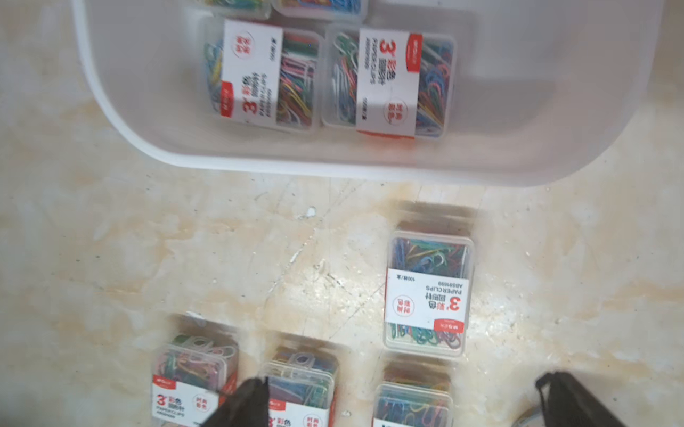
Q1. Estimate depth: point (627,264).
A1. 19.4 centimetres

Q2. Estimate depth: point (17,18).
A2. 27.2 centimetres

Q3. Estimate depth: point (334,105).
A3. 19.9 centimetres

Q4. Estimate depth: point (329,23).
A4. 19.3 centimetres

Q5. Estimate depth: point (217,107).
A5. 21.5 centimetres

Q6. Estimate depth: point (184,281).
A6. 28.4 centimetres

